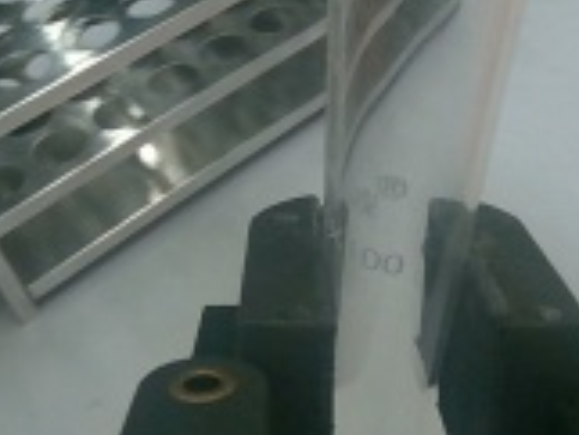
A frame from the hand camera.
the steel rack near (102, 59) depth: 239mm
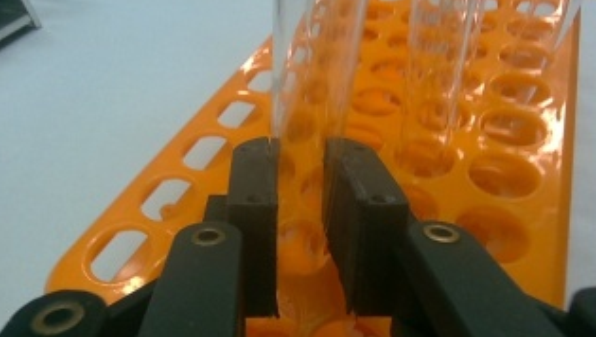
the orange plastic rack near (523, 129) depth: 139mm
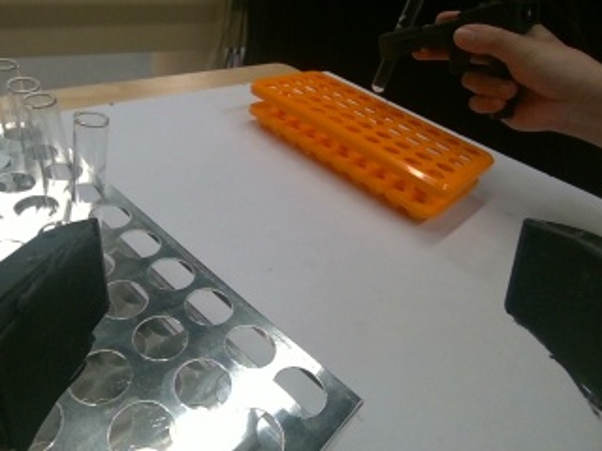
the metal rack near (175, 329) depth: 145mm
